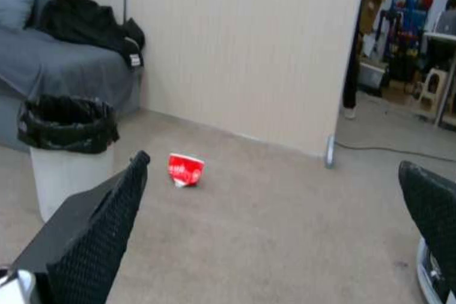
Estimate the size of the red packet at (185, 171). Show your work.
Physical size ≈ 14.1 cm
Opposite edges: (168, 167), (201, 176)
Apparent size = √((201 − 168)² + (176 − 167)²) = 34 px
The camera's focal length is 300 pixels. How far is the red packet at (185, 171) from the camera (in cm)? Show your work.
Depth = focal length × physical size ÷ apparent size = 300 × 14.1 ÷ 34 = 124.4 cm
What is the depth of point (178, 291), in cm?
74.3
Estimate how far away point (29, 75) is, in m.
1.051
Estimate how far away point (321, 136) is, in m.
1.693
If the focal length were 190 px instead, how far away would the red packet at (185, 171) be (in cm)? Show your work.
Depth = focal length × physical size ÷ apparent size = 190 × 14.1 ÷ 34 = 78.8 cm
